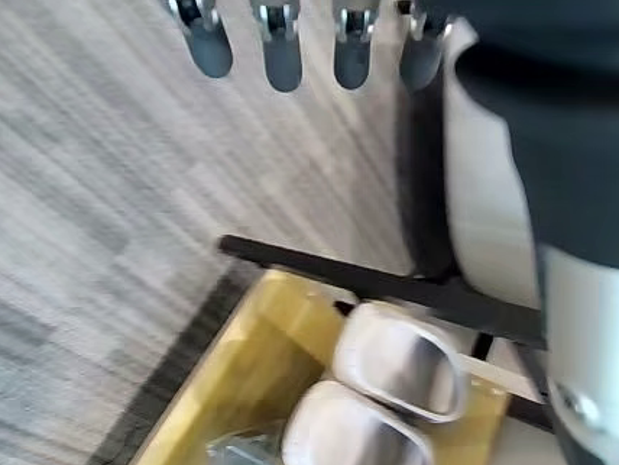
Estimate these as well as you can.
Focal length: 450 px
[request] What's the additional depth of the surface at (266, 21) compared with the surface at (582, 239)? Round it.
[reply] around 7 cm
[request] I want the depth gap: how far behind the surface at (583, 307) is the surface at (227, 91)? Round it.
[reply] around 58 cm
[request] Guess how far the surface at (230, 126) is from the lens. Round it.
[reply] around 67 cm
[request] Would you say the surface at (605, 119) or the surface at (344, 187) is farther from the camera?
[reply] the surface at (344, 187)
